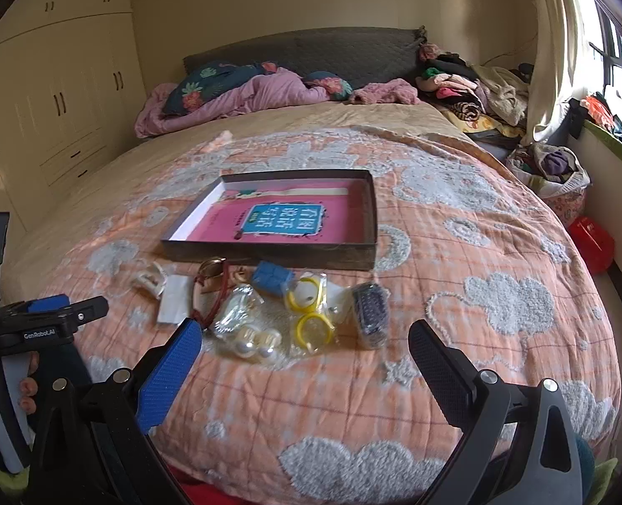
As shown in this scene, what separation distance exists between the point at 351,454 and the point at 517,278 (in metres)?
0.30

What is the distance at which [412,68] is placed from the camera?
1.55 meters

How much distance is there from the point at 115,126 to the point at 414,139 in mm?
2787

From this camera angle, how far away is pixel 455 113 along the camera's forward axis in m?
1.26

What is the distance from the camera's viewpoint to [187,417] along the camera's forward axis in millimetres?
198

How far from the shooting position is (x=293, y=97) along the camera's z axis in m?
1.38

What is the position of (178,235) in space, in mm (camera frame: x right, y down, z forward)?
(-214, -27, 377)

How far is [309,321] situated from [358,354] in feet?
0.20

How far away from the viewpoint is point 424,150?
0.65 metres

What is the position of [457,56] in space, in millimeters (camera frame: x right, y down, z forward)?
(1163, -1530, 1312)

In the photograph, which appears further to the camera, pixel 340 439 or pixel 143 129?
pixel 143 129

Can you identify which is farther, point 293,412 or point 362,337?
point 362,337

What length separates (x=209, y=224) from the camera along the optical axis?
426 mm

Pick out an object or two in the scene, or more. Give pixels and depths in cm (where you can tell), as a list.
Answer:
- dark clip (372, 313): 23.8 cm
- pink quilt (240, 96): 136.9 cm
- red bin (591, 248)

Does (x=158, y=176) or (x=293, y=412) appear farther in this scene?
(x=158, y=176)

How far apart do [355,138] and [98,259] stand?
2.515 feet

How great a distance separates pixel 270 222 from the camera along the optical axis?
405 mm

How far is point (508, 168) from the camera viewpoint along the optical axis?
1.15 m
